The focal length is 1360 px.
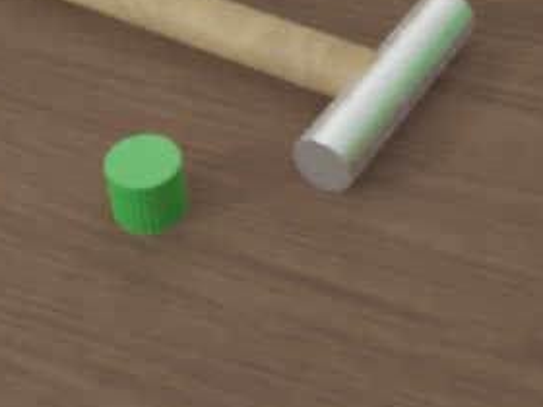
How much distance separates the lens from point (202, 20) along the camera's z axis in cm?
60.8

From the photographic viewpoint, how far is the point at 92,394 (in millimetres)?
496

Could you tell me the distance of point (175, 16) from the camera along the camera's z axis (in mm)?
614

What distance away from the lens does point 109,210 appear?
22.06 inches
